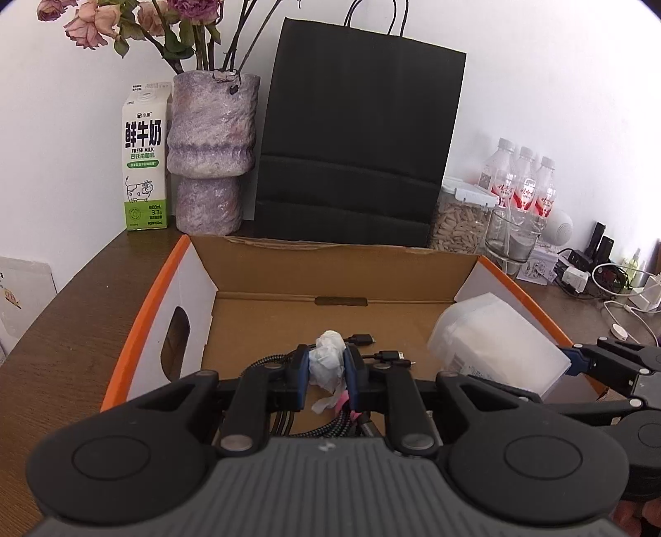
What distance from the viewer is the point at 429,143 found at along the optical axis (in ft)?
1.217

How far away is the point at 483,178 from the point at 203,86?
47.4 cm

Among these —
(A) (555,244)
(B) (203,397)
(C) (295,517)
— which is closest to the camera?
(C) (295,517)

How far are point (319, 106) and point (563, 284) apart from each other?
54.4cm

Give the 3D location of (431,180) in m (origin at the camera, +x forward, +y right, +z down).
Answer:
(0.397, 0.143, -0.133)

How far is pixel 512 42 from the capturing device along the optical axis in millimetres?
370

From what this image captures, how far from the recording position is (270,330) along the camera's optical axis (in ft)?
0.911

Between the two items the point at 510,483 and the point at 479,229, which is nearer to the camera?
the point at 510,483

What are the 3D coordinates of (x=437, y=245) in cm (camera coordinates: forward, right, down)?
(46.1, 17.2, -4.8)

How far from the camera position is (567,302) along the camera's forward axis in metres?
0.424

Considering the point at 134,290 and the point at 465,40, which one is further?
the point at 465,40

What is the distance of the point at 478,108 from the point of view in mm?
443

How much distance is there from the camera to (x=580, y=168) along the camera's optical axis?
0.496 m

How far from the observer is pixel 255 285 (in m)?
0.307

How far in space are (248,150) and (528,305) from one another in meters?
0.393

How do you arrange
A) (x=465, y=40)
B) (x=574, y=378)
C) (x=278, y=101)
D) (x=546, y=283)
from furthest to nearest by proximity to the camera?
(x=546, y=283) → (x=465, y=40) → (x=278, y=101) → (x=574, y=378)

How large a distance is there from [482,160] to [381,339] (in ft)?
1.364

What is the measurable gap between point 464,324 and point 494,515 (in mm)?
152

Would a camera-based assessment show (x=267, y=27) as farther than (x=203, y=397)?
Yes

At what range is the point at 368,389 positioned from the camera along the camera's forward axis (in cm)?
9.3

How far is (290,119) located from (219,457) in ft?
1.267

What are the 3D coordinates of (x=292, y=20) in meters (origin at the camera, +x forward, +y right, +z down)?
(0.296, -0.046, -0.332)

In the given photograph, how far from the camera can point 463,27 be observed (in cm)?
36.4
